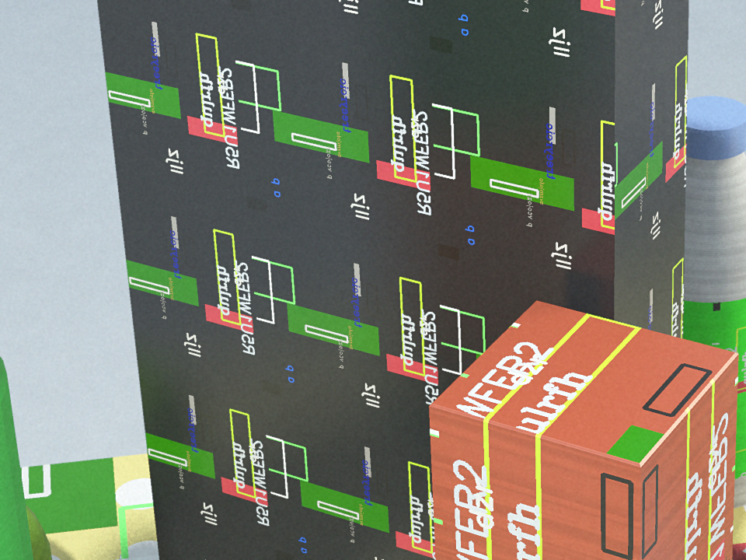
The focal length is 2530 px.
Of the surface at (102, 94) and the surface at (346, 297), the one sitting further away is the surface at (102, 94).
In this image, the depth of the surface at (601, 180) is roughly 799 mm.
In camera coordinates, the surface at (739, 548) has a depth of 1031 mm.
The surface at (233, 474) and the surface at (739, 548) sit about 220 mm from each other.
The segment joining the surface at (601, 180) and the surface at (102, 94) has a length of 2529 mm.
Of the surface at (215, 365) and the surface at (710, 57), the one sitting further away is the surface at (710, 57).
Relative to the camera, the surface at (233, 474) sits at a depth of 951 mm.
